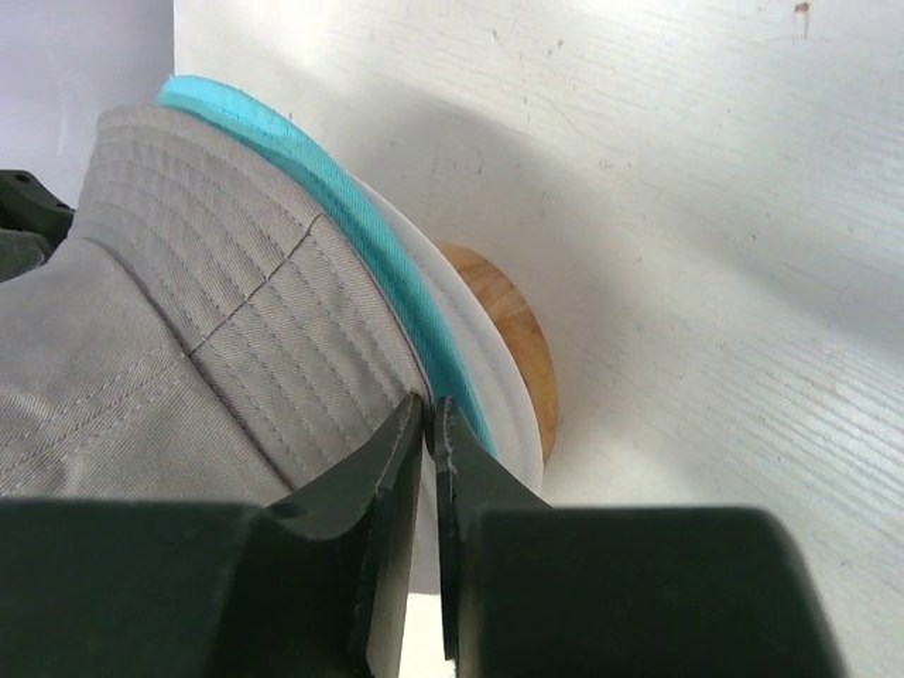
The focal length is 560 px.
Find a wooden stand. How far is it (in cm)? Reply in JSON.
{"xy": [495, 290], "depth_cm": 26.1}
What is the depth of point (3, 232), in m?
0.244
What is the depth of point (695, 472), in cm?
22.2
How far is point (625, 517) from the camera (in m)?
0.033
